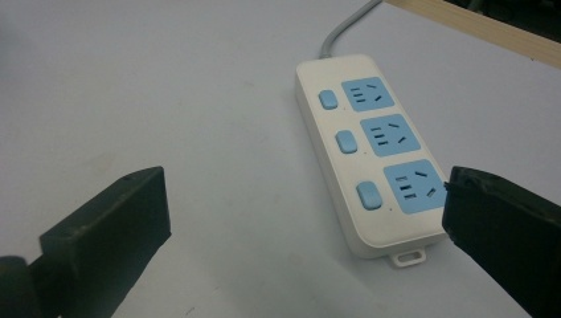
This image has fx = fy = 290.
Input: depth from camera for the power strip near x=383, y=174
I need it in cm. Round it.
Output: 19 cm.
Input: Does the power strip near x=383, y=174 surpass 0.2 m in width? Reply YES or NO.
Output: NO.
